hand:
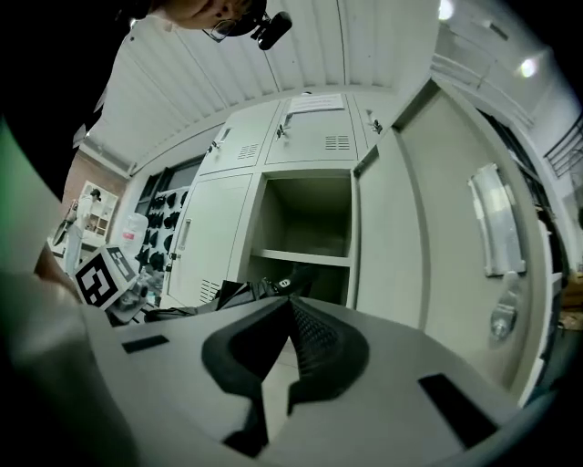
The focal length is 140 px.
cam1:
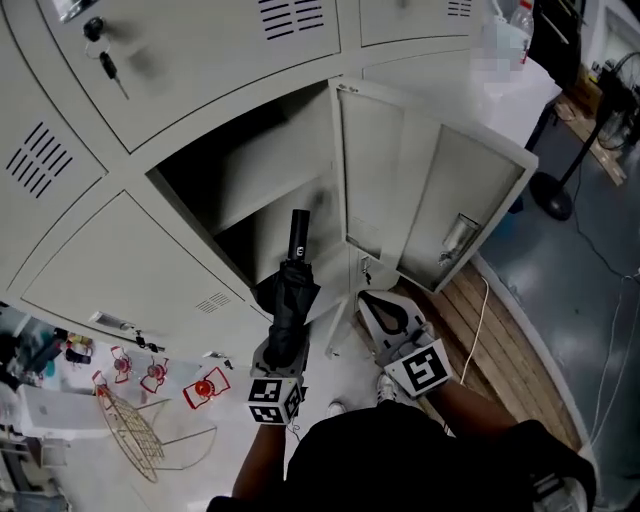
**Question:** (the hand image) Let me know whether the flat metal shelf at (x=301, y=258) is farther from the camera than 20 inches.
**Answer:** no

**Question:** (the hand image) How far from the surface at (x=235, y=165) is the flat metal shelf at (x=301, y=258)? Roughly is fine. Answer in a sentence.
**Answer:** In the real scene, the flat metal shelf at (x=301, y=258) and the surface at (x=235, y=165) are separated by 14 inches, point to point.

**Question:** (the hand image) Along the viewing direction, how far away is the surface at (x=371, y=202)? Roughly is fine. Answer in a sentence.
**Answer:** The camera's distance to the surface at (x=371, y=202) comes out to 9 inches.

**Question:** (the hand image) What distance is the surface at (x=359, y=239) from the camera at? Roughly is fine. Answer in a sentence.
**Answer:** The picture puts the surface at (x=359, y=239) at a depth of 10 inches.

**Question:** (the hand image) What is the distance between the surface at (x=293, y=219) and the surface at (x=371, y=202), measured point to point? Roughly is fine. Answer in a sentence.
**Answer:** As the crow flies, the surface at (x=293, y=219) to the surface at (x=371, y=202) is 21 inches.

